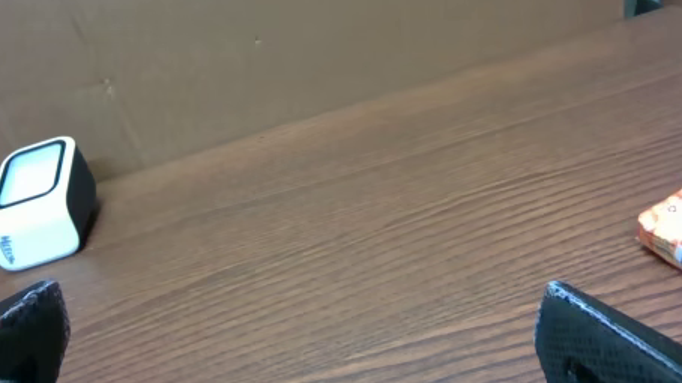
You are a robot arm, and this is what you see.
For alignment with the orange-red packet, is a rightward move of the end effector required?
yes
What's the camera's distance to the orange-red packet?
0.275 meters
